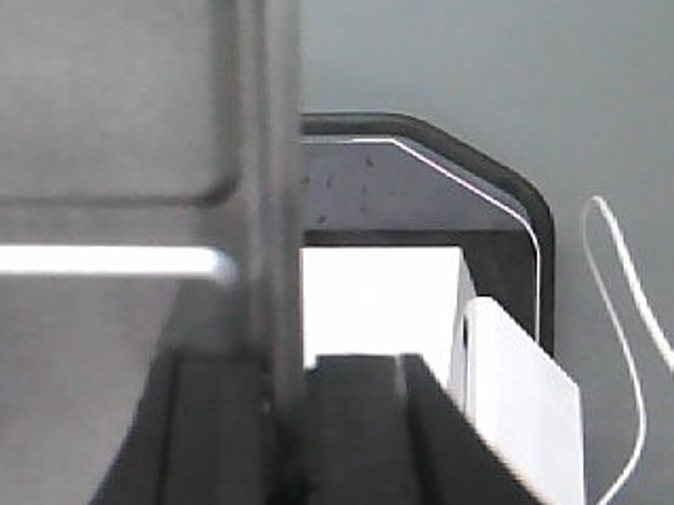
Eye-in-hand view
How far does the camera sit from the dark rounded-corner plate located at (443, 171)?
84.1 centimeters
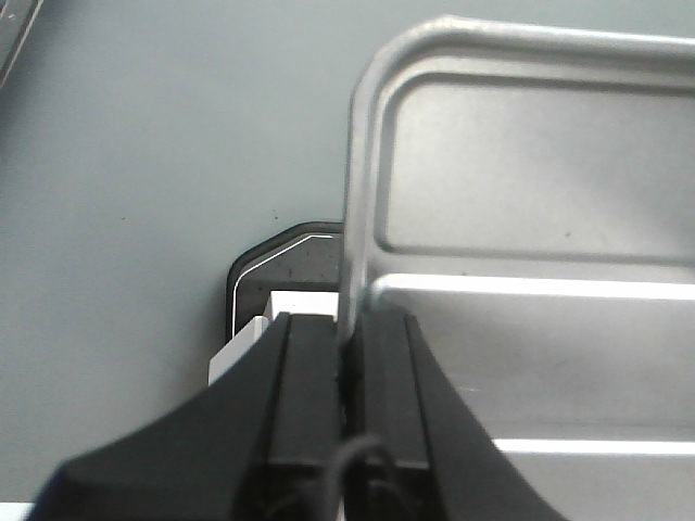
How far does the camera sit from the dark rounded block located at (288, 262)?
92.5 centimeters
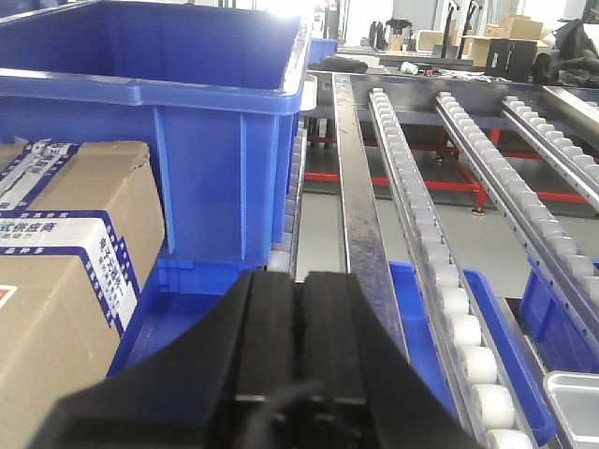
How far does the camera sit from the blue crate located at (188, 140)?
34.2 centimeters
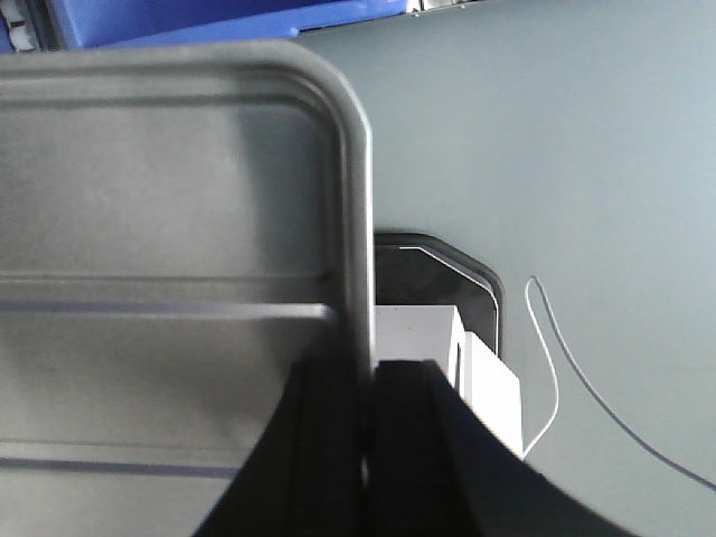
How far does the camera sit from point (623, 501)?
123.1 centimeters
